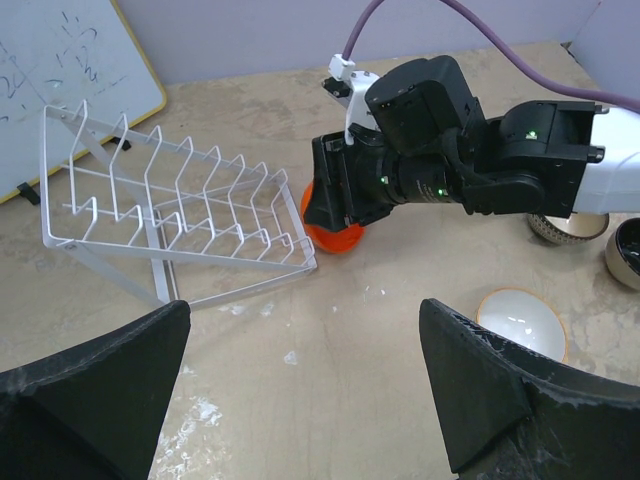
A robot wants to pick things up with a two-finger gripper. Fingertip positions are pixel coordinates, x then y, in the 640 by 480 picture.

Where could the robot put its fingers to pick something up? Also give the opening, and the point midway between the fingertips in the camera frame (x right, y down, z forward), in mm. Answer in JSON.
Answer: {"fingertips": [[23, 214], [92, 193]], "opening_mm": 58, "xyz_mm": [-240, -36, 347]}

